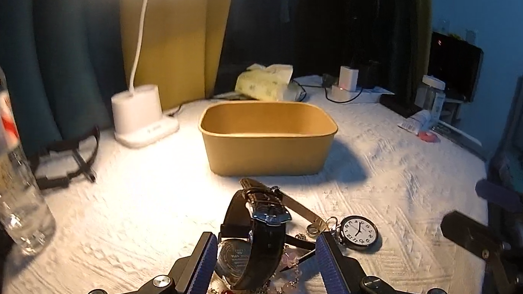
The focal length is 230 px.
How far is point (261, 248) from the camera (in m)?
0.12
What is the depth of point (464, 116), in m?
1.26
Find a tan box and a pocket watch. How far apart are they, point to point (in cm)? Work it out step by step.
Tan box: pixel (266, 136), depth ≈ 23.9 cm
Pocket watch: pixel (358, 230), depth ≈ 20.4 cm
Gap across the image ≈ 12.6 cm
Depth gap = 23.9 - 20.4 = 3.5 cm
Total distance = sqrt(gap across the image^2 + depth gap^2) = sqrt(12.6^2 + 3.5^2) = 13.1 cm
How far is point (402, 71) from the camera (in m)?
0.88
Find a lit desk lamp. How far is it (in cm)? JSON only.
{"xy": [140, 116], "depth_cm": 33.8}
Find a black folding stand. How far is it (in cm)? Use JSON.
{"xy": [67, 162], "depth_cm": 27.2}
